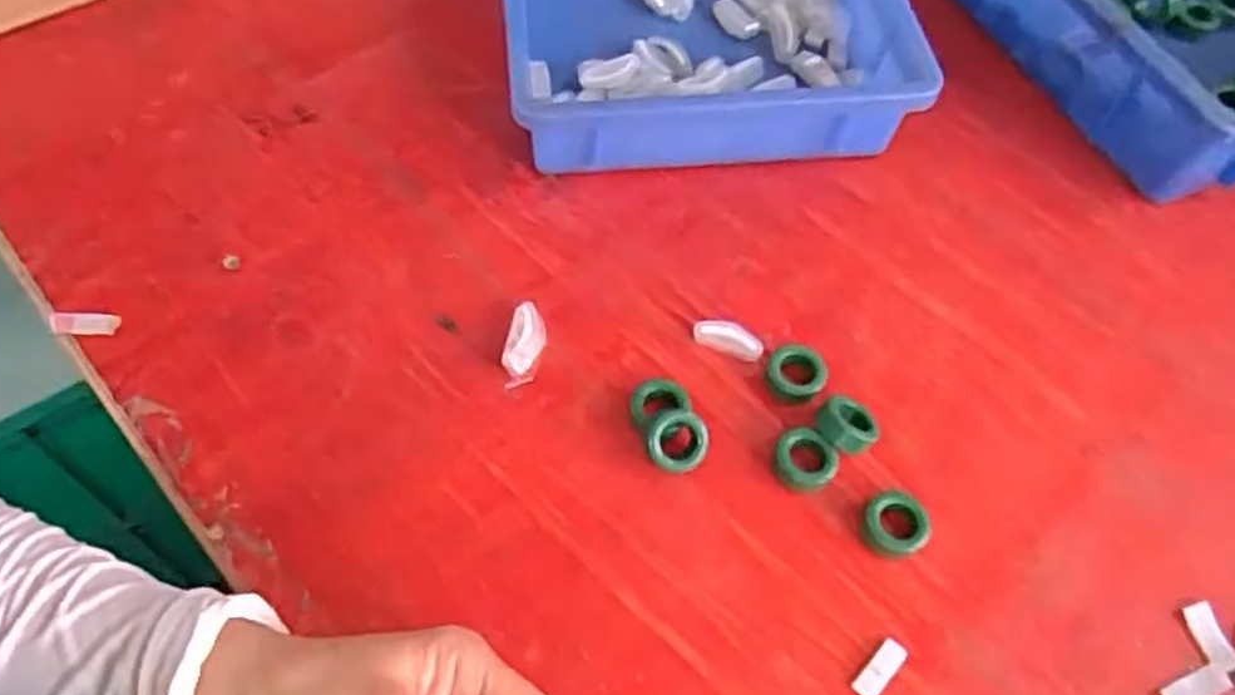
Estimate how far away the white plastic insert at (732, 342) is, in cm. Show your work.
Endpoints: (692, 325), (765, 352)
True size ≈ 4.2 cm
Size in the image = √((765 - 692)² + (352 - 325)²) = 78 px
Focal length ≈ 920 px
Distance = focal length · true size / size in the image = 920 · 4.2 / 78 = 49.5 cm
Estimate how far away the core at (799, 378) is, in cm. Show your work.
Endpoints: (762, 374), (828, 374)
True size ≈ 3.4 cm
Size in the image = 828 - 762 = 66 px
Distance = focal length · true size / size in the image = 920 · 3.4 / 66 = 47.4 cm
